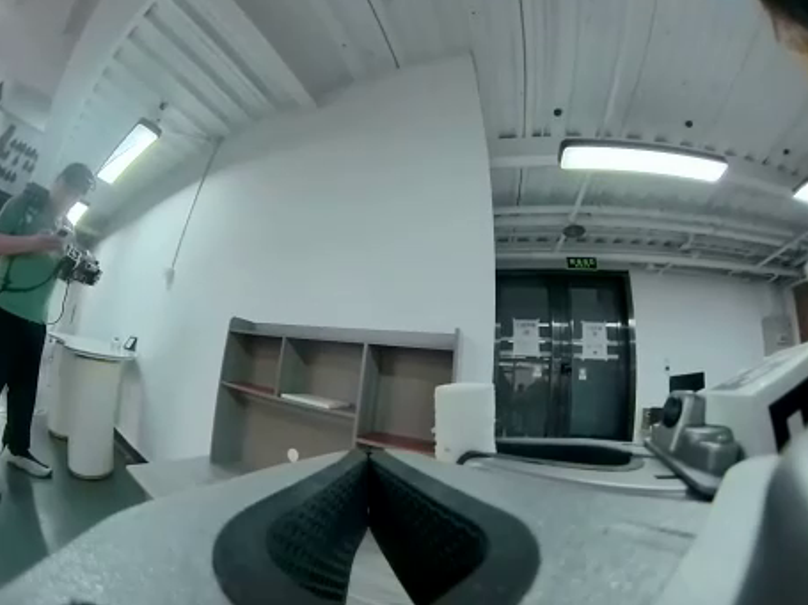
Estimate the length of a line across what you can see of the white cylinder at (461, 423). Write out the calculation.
Physical size: about 3.0 cm
Endpoints: (435, 423), (494, 423)
Size in the image = 494 - 435 = 59 px
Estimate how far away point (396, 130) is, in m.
1.09
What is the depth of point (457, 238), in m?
0.87
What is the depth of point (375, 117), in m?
1.17
